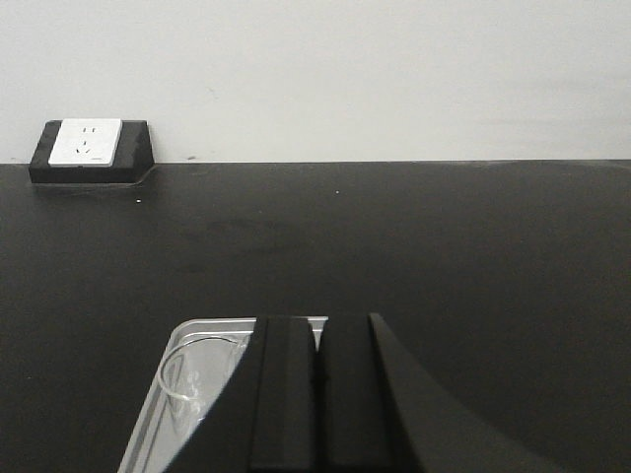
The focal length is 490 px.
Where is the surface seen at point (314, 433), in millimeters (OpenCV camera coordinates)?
(0, 33, 76)

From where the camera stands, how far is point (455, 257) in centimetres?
50.2

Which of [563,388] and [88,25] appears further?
[88,25]

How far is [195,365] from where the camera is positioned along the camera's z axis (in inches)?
13.82

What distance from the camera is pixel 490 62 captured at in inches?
28.30

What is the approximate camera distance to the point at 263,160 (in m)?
0.778

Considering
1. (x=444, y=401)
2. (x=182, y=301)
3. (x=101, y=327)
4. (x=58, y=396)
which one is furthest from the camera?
(x=182, y=301)

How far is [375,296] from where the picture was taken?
1.437 feet

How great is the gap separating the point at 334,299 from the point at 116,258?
233mm

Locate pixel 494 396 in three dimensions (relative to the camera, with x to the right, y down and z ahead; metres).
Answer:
(0.121, 0.119, 0.330)

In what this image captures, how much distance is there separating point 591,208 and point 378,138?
1.015ft

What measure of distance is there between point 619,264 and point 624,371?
17.2 centimetres

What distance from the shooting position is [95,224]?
57.9 cm

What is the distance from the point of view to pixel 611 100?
0.745m

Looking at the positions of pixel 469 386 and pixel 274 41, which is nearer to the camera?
pixel 469 386

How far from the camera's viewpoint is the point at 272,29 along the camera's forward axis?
696 millimetres

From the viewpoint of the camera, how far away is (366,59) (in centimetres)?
71.5

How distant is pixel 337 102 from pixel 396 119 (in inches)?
3.75

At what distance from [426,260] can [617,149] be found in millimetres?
488

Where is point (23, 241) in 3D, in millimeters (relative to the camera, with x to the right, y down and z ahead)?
(-318, 24, 538)

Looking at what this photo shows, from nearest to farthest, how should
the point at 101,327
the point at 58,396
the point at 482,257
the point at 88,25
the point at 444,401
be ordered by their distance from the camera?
the point at 444,401, the point at 58,396, the point at 101,327, the point at 482,257, the point at 88,25

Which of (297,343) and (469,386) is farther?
(469,386)

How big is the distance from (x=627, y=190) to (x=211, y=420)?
2.423 ft
